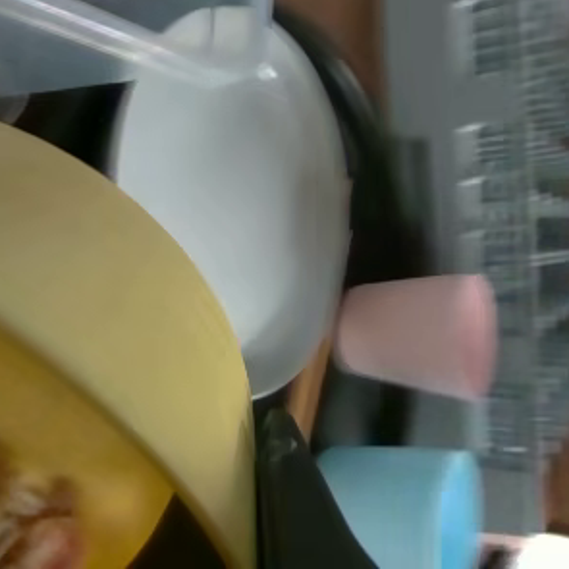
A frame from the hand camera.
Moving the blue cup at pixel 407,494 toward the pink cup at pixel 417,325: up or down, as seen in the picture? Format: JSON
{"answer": "up"}
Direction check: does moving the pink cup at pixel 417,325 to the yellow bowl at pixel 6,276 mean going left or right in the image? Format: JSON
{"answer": "left"}
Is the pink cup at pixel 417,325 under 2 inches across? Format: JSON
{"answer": false}
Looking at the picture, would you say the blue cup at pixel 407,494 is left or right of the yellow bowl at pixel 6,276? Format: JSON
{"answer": "right"}
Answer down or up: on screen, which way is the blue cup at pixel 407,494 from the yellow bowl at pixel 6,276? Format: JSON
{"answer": "down"}
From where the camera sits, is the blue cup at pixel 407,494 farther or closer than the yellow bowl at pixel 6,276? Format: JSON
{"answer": "farther"}
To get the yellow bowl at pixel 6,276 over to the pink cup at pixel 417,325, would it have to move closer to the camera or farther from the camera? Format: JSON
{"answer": "farther"}
